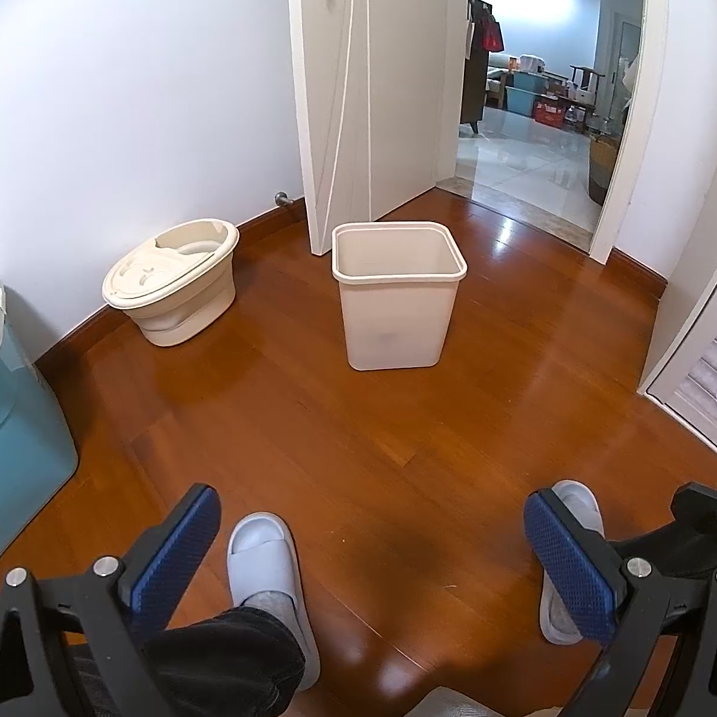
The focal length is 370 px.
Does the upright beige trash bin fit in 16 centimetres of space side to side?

no

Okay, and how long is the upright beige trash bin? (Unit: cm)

32 centimetres

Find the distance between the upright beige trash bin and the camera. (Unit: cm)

64 centimetres

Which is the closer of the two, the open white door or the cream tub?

the cream tub

